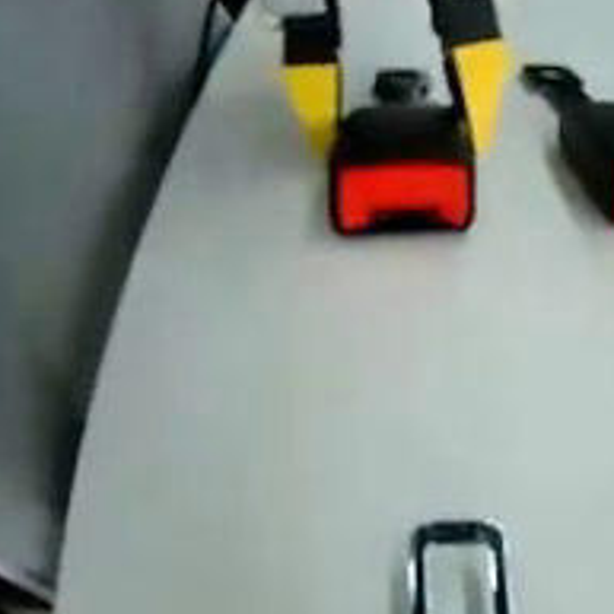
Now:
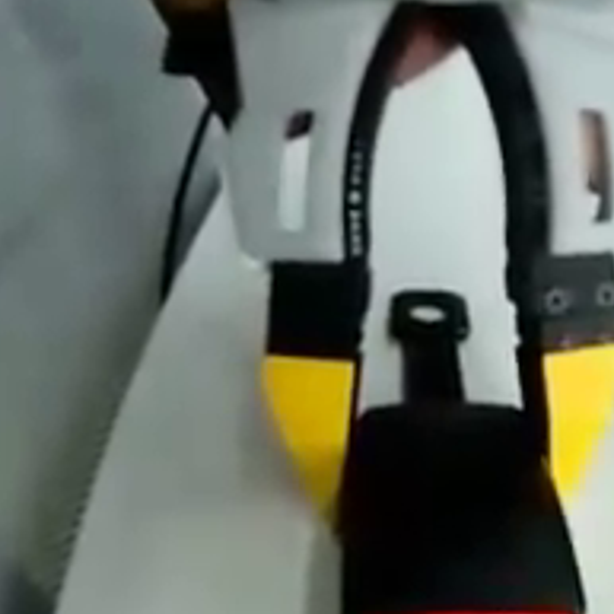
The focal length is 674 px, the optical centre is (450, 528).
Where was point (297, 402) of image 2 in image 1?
[304, 91]
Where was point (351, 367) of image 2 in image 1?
[335, 69]
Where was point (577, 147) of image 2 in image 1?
out of view
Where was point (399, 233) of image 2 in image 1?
[366, 48]
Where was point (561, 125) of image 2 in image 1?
out of view
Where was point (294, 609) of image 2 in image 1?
[303, 216]
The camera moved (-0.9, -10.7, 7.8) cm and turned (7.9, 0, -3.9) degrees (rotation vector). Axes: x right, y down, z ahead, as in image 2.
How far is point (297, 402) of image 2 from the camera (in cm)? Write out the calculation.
Same point in image 1: (304, 91)
Lens distortion: too large to triangulate
Depth by eye ≈ 15.3 cm
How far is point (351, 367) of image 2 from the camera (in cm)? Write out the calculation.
Same point in image 1: (335, 69)
Lens distortion: too large to triangulate
Depth by eye ≈ 14.9 cm
